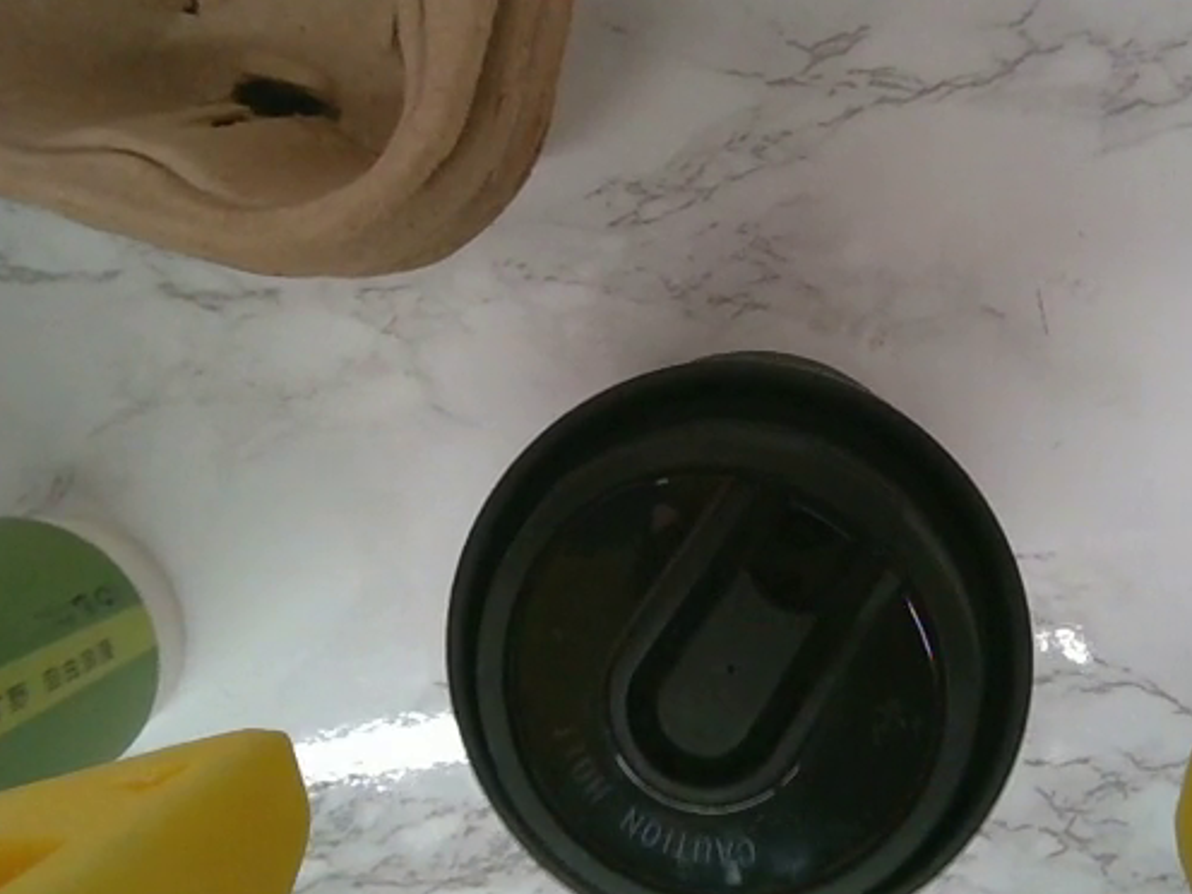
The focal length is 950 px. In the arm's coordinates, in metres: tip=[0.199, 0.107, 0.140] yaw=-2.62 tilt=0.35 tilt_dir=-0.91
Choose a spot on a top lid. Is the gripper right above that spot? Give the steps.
Top lid: at (738, 652)
Where the gripper would land: (758, 663)
Gap right in the image: about -0.003 m
Gap up in the image: about 0.001 m
Image right, in the arm's axes = (cos(yaw), sin(yaw)) = (cos(-2.62), sin(-2.62)) = (-0.867, -0.498)
Image up, in the arm's axes = (-sin(yaw), cos(yaw)) = (0.498, -0.867)
Move = gap right * image right + gap up * image up = -0.003 * (-0.867, -0.498) + 0.001 * (0.498, -0.867) = (0.003, 0.001) m
Target = tip + move = (0.199, 0.107) + (0.003, 0.001) = (0.202, 0.108) m
Length of the move = sqrt(0.003^2 + 0.001^2) = 0.003 m
Lined up (within 0.02 m)? 0.003 < 0.02, so yes
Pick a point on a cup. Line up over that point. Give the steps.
Cup: at (56, 638)
Where the gripper would land: (758, 663)
Gap right in the image: about -0.145 m
Gap up in the image: about -0.016 m, ignoring height (the point only appears above the landing spot because of the viewpoint)
Image right, in the arm's axes = (cos(yaw), sin(yaw)) = (cos(-2.62), sin(-2.62)) = (-0.867, -0.498)
Image up, in the arm's axes = (-sin(yaw), cos(yaw)) = (0.498, -0.867)
Move = gap right * image right + gap up * image up = -0.145 * (-0.867, -0.498) + (-0.016) * (0.498, -0.867) = (0.118, 0.086) m
Target = tip + move = (0.199, 0.107) + (0.118, 0.086) = (0.317, 0.193) m
Length of the move = sqrt(0.118^2 + 0.086^2) = 0.146 m
Lined up to begin with (within 0.02 m)? 0.146 >= 0.02, so no
